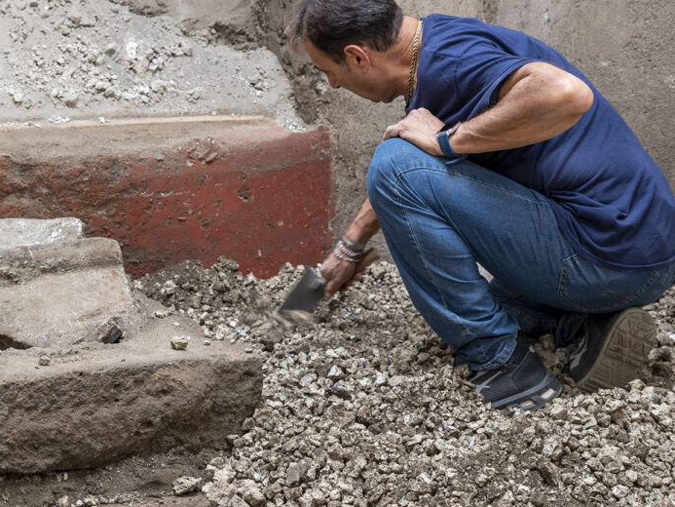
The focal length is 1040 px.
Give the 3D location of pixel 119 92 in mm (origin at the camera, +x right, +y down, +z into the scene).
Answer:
(-755, -557, 3559)

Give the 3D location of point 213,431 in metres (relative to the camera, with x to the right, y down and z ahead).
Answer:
(-0.30, 0.43, 2.54)

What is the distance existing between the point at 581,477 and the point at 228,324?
1231mm

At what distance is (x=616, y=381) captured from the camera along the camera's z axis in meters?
2.64

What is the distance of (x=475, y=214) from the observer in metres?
2.54

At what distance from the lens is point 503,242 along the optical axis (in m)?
2.56

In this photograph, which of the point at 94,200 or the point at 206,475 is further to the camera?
the point at 94,200

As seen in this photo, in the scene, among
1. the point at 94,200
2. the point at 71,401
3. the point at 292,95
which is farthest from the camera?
the point at 292,95

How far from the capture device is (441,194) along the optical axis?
255 cm

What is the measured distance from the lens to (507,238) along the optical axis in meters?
2.55

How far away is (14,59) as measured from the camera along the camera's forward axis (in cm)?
350

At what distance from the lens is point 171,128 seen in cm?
333

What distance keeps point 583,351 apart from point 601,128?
58cm

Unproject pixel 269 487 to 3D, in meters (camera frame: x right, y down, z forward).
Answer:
(-0.16, 0.53, 2.39)

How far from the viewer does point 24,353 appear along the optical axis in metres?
2.40

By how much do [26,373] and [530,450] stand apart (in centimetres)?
112

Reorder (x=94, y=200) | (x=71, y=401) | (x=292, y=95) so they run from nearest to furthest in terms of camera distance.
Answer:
1. (x=71, y=401)
2. (x=94, y=200)
3. (x=292, y=95)

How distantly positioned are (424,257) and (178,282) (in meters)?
0.97

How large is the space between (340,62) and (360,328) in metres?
0.87

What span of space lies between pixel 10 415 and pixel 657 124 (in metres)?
2.08

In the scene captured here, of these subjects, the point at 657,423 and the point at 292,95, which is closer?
the point at 657,423

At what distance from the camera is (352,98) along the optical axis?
3.56 meters
